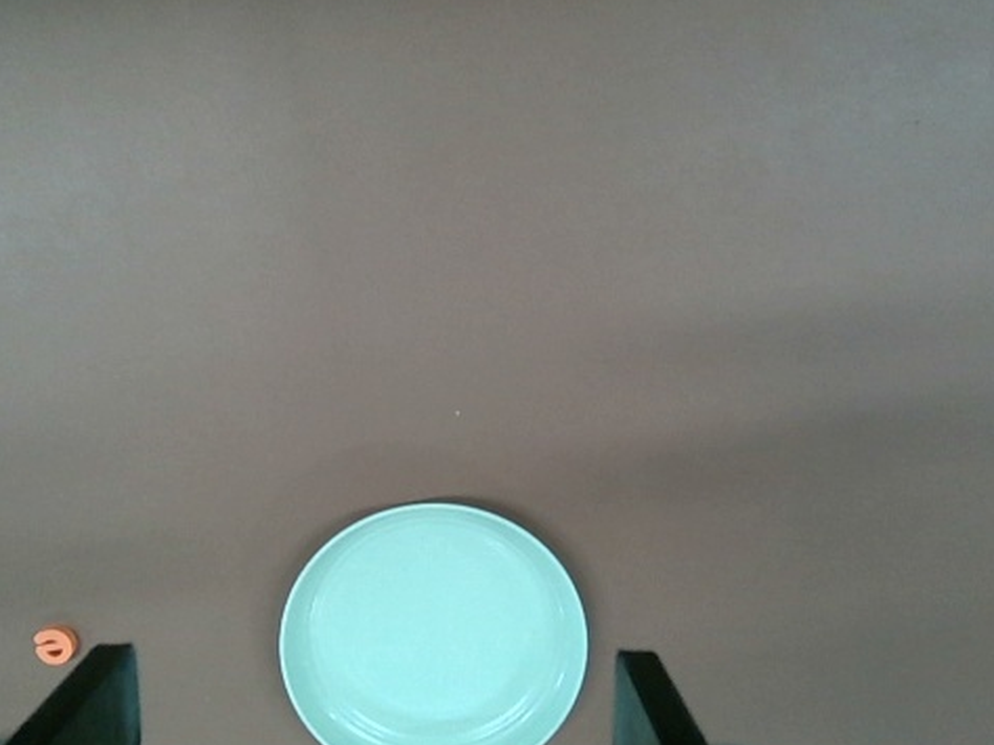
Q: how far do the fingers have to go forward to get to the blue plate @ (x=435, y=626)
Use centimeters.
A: Around 36.3 centimetres forward.
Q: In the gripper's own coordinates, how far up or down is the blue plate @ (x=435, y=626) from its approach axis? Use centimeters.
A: Go 15.3 centimetres down.
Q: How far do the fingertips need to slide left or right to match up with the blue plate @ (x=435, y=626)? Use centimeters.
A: About 1.3 centimetres to the right, I think.
